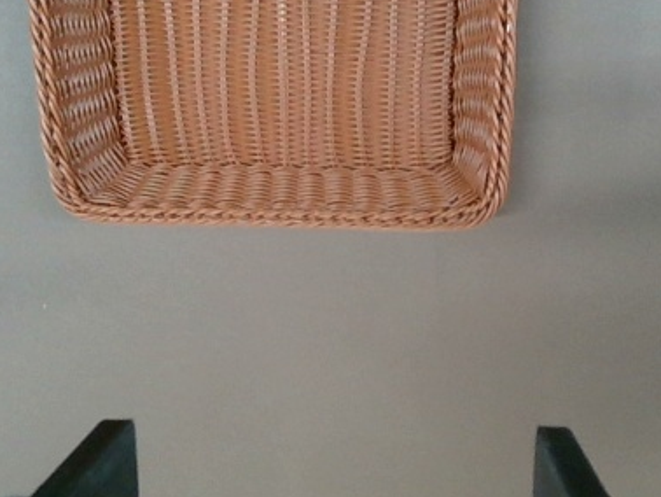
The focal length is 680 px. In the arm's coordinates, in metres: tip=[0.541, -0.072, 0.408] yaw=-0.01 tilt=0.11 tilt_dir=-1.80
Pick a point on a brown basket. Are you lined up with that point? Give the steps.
Brown basket: pixel (266, 49)
Spot straight below the gripper: (378, 193)
Offset right in the picture ≈ -0.087 m
Offset up in the picture ≈ 0.112 m
Picture right, in the arm's axes = (cos(yaw), sin(yaw)) = (cos(-0.01), sin(-0.01)) = (1.000, -0.010)
Picture up, in the arm's axes = (-sin(yaw), cos(yaw)) = (0.010, 1.000)
Move = offset right × picture right + offset up × picture up = -0.087 × (1.000, -0.010) + 0.112 × (0.010, 1.000) = (-0.086, 0.113) m
New position = tip + move = (0.541, -0.072) + (-0.086, 0.113) = (0.455, 0.041) m
Length of the move = √((-0.086)² + 0.113²) = 0.142 m
Lined up (within 0.02 m)? 0.142 ≥ 0.02, so no
